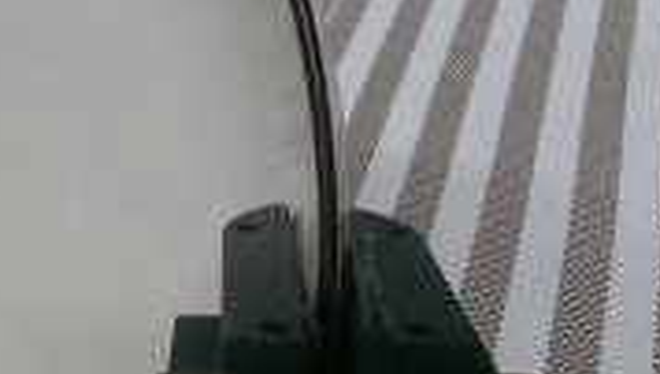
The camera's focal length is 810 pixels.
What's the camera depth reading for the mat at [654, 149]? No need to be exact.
9 inches.
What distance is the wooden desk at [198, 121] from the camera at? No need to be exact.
I can't find the wooden desk in this picture.
